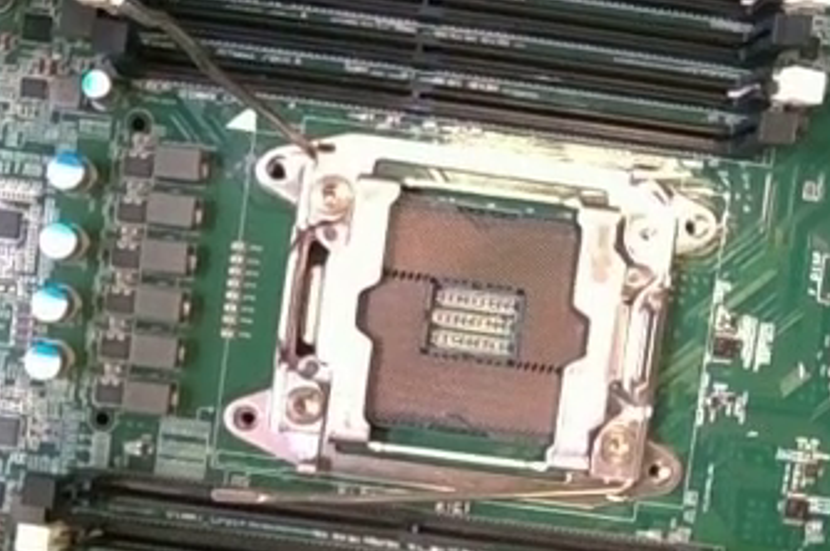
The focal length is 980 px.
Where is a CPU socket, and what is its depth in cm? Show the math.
Pixel: (473, 313)
Edge pixels: (283, 298), (658, 343)
Apparent size = √((658 - 283)² + (343 - 298)²) = 378 px
Physical size ≈ 8.4 cm
Distance = focal length · physical size / apparent size = 980 · 8.4 / 378 = 21.8 cm
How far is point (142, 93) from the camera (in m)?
0.22
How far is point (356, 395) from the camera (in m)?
0.22
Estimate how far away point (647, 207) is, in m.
0.22
